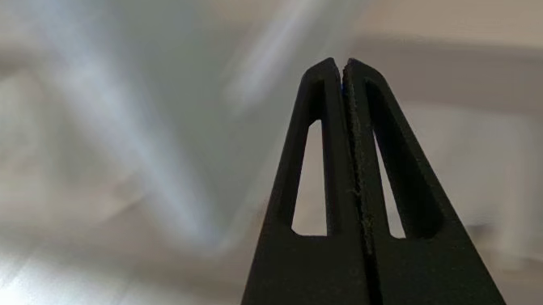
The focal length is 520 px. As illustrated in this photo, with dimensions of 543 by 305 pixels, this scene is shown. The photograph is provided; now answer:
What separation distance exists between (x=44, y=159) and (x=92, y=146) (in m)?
0.12

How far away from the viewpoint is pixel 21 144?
3.644ft

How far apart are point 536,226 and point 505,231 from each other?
59 millimetres

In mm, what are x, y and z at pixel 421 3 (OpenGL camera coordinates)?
(137, 136, -462)

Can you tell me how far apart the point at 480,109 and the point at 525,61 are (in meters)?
0.08

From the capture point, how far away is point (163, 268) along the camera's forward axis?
1.35m

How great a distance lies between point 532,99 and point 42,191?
37.66 inches

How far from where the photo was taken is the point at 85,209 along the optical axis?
1.08 m

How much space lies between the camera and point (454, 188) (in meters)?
0.77

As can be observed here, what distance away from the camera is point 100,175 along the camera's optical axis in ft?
3.42

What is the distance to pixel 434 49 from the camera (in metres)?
0.45

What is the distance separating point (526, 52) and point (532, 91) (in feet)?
0.18

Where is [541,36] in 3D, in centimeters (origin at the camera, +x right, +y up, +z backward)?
(22.3, 9.6, -41.4)

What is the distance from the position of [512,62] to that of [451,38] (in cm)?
5.6

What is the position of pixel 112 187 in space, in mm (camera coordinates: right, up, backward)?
(-302, -63, -1037)

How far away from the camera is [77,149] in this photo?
3.389 feet

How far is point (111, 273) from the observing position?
4.656 ft

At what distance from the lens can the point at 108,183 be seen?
1039 millimetres
